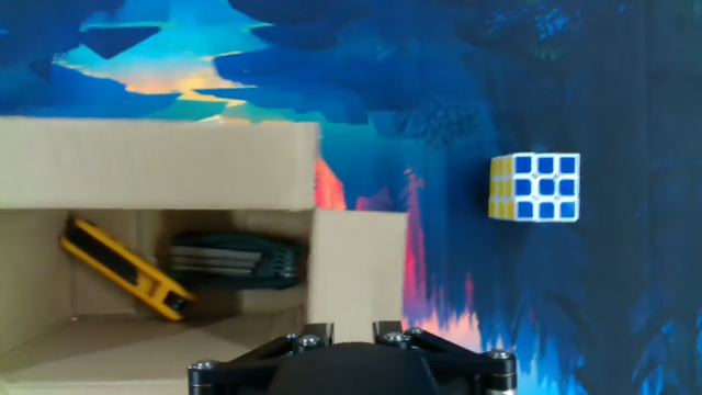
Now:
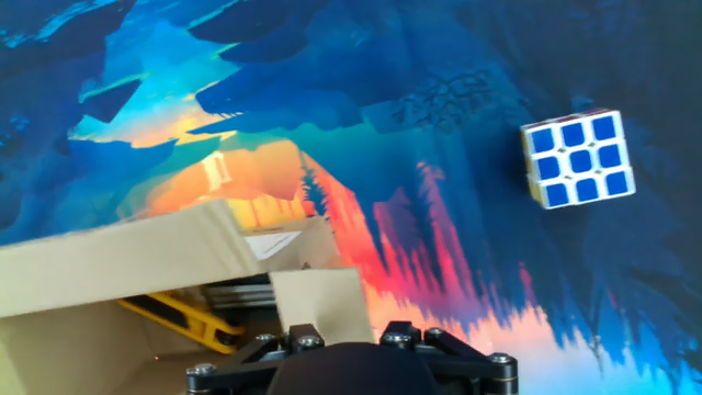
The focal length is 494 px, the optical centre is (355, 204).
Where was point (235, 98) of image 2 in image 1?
[253, 71]
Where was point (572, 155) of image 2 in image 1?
[541, 181]
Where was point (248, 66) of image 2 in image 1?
[274, 46]
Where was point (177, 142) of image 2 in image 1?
[179, 96]
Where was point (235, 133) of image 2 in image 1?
[243, 103]
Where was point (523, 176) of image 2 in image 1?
[486, 199]
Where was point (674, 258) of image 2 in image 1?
[581, 287]
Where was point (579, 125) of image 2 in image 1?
[551, 159]
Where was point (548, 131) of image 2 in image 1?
[529, 158]
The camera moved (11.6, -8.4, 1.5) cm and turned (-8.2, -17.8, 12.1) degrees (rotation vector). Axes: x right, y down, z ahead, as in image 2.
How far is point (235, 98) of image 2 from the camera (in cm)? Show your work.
Same point in image 1: (253, 71)
Lens distortion: small
Without the rotation = (253, 71) rotated by (8.2, 17.8, -12.1) degrees = (372, 5)
Disparity in x = 372 − 235 = 137 px
Pixels from centre = 372 − 355 = 17 px
Depth = (focal length × move right − pixels from centre × move ahead) ÷ disparity = (494 × 11.6 − 17 × 1.5) ÷ 137 = (5730.4 − 25.5) ÷ 137 = 5704.9 ÷ 137 = 41.6 cm
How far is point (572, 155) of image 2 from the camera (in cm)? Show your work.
Same point in image 1: (541, 181)
Lens distortion: small
Without the rotation = (541, 181) rotated by (8.2, 17.8, -12.1) degrees = (734, 31)
Disparity in x = 734 − 572 = 162 px
Pixels from centre = 734 − 355 = 379 px
Depth = (focal length × move right − pixels from centre × move ahead) ÷ disparity = (494 × 11.6 − 379 × 1.5) ÷ 162 = (5730.4 − 568.5) ÷ 162 = 5161.9 ÷ 162 = 31.9 cm
